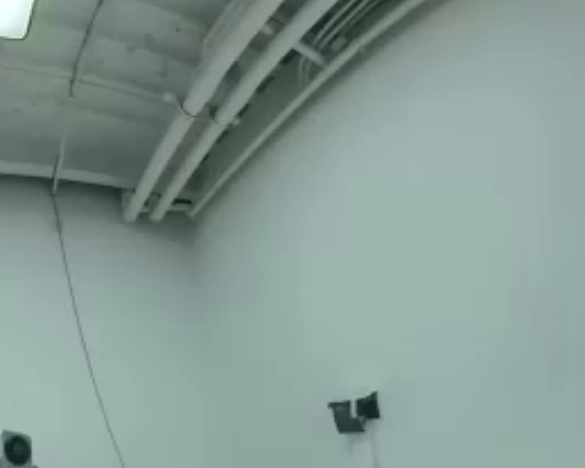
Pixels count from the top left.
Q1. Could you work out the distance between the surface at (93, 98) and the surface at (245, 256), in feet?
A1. About 4.1 feet, straight-line.

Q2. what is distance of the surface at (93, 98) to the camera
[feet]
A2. 5.9 feet, roughly.

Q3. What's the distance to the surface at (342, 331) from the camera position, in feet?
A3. About 4.5 feet from the camera.

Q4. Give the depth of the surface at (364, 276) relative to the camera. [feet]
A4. Close to 4.5 feet.

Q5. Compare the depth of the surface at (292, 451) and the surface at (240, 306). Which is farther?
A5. That would be the surface at (240, 306).

